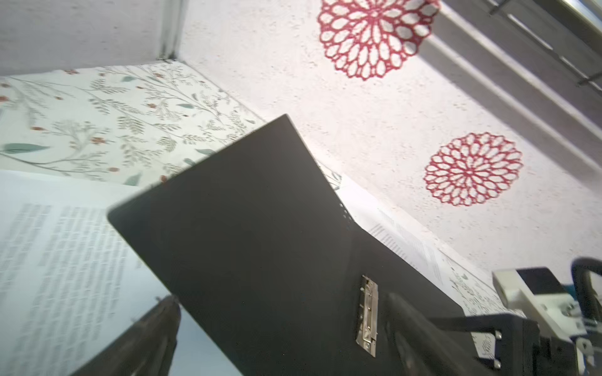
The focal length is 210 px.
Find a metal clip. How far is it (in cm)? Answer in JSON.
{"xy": [368, 296], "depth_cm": 30.0}
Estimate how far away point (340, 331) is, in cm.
24.4
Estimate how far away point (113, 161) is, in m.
0.25
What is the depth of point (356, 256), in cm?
34.6
